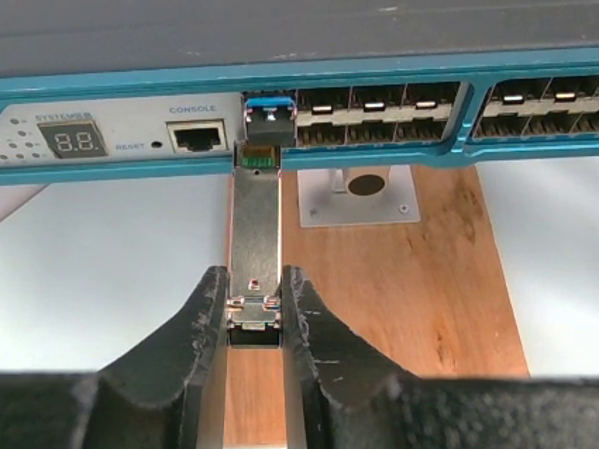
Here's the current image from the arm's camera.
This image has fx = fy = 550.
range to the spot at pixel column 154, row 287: 18in
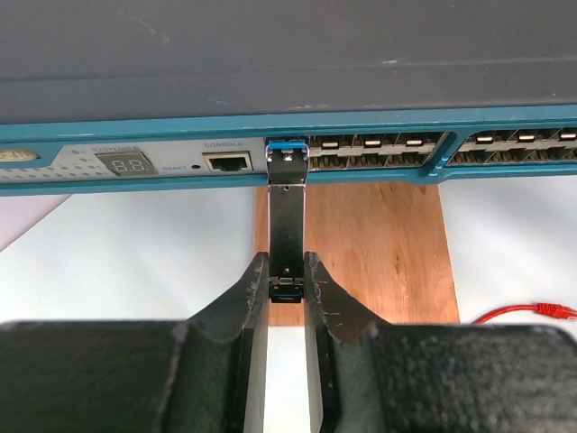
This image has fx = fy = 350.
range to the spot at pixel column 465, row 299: 15in
